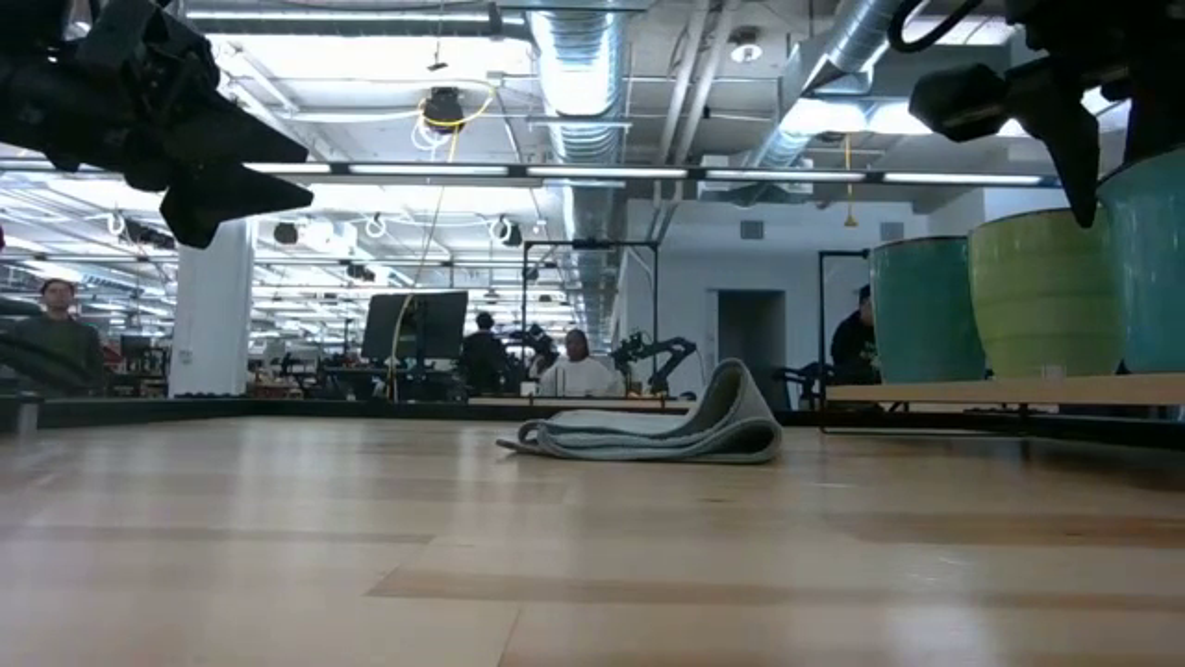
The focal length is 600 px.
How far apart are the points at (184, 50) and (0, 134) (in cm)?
11.3
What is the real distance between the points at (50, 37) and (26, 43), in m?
0.01
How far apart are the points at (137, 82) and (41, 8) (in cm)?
9.5
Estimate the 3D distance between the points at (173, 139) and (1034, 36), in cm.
47.8
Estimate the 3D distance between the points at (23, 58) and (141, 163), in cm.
7.7
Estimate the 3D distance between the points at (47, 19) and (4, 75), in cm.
4.7
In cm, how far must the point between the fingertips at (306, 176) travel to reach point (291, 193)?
2.5
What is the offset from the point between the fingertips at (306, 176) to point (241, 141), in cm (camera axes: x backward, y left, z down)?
4.4, 1.9, -1.0
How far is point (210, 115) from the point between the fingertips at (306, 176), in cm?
6.4
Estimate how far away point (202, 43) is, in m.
0.41
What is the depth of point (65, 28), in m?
0.38
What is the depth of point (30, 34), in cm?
36.8
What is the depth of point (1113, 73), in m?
0.31
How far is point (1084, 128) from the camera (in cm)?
32.9
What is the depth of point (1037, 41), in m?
0.32
